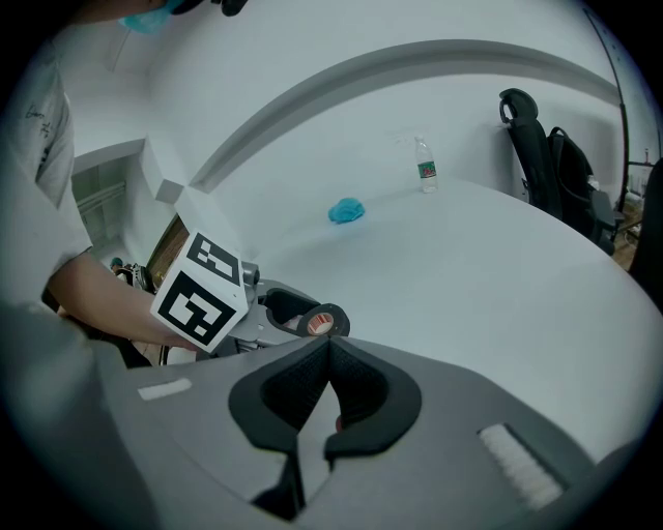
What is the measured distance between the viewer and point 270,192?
1.028 m

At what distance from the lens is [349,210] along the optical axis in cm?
59.0

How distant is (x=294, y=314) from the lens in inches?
9.40

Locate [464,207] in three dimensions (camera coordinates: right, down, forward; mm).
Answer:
(360, -151, 337)

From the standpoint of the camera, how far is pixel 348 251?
0.396 m

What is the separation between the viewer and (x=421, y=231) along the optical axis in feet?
1.093

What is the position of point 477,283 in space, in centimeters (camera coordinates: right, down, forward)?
(19.6, 2.7, 16.7)

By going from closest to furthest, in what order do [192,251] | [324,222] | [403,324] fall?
[192,251], [403,324], [324,222]

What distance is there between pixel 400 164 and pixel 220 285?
0.984 m

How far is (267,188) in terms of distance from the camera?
102.1 centimetres

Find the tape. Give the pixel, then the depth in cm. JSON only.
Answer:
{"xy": [324, 322], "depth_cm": 20.9}

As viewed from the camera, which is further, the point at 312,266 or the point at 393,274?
the point at 312,266

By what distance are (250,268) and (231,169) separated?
130.7 centimetres

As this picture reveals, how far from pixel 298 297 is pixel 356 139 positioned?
0.920 m

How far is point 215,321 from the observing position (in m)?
0.104

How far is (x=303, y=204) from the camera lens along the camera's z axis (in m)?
1.024

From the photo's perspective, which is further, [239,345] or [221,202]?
[221,202]

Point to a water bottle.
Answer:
(426, 165)

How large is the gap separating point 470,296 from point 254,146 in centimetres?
131.1
